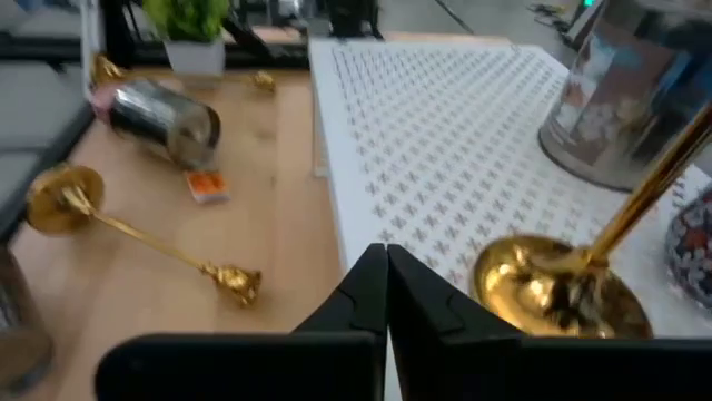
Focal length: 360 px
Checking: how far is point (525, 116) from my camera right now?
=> Close to 25.3 centimetres.
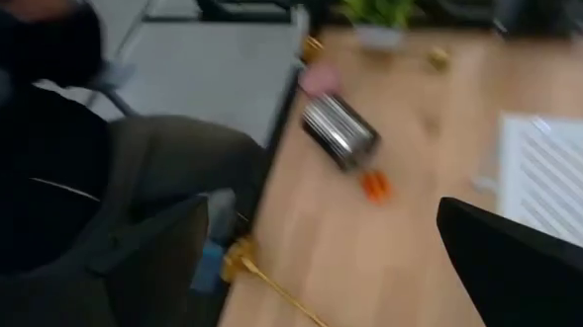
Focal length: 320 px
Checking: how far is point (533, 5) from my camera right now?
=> Close to 47.9 centimetres.
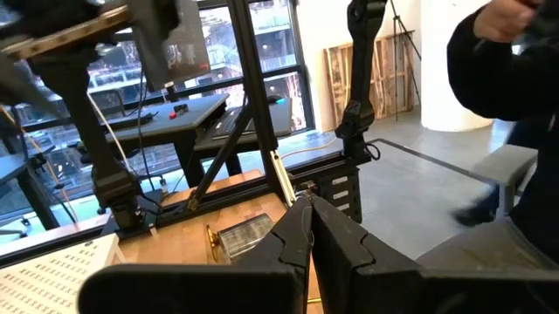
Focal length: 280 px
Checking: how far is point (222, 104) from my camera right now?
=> Close to 137.7 centimetres.
